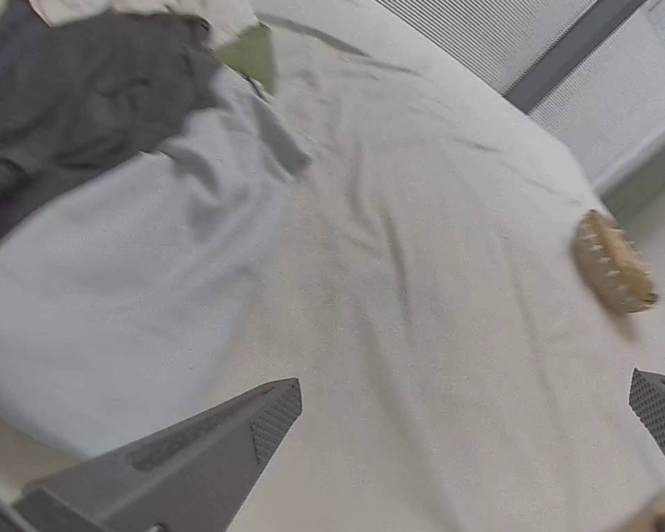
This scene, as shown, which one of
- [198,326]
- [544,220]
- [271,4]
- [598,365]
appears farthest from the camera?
[544,220]

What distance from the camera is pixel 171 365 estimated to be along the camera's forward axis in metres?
0.20

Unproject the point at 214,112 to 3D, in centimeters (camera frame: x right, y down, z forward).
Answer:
(-11.8, -13.8, 32.8)

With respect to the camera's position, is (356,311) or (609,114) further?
(609,114)

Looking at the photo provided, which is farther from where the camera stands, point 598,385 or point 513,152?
point 513,152

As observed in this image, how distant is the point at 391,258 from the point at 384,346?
0.360 ft

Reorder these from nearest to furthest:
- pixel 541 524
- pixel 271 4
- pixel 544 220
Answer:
pixel 541 524
pixel 271 4
pixel 544 220

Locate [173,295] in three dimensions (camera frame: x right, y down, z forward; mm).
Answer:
(-97, 20, 224)

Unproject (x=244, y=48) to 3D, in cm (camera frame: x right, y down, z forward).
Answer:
(-12.6, -26.2, 41.1)

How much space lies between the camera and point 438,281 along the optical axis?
0.41 meters

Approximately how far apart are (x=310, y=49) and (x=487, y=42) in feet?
3.70

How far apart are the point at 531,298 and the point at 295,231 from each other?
1.208 ft

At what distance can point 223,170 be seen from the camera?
293 millimetres

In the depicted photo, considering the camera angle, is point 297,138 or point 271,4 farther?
point 271,4

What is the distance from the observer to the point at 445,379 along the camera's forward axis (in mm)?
336

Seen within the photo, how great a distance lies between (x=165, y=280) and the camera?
23.0 cm

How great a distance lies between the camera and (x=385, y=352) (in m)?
0.32

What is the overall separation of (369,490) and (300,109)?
428 mm

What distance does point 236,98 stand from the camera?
351mm

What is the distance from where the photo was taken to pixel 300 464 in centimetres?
23.8

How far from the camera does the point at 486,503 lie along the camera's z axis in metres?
0.27

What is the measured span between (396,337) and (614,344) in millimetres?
494

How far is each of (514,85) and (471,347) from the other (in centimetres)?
154.3
